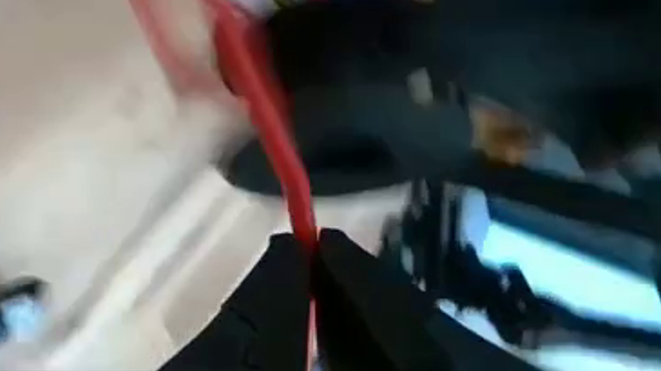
Check: pixel x=373, y=332 nearer than 100 millimetres to camera? Yes or no?
Yes.
How far into the scene is pixel x=477, y=259, counting from the camera? Use millimeters. A rough figure will do. Spell it out.
Eight hundred thirty-three millimetres.
Tell me the distance from the viewpoint to pixel x=156, y=160. Use millimeters. A rough figure will do. Spell it out.
Two hundred fifty-three millimetres.
need distance pixel x=156, y=160 to pixel x=113, y=174
Use millimeters. A rough figure will do. Spell it out.
Twenty-six millimetres.
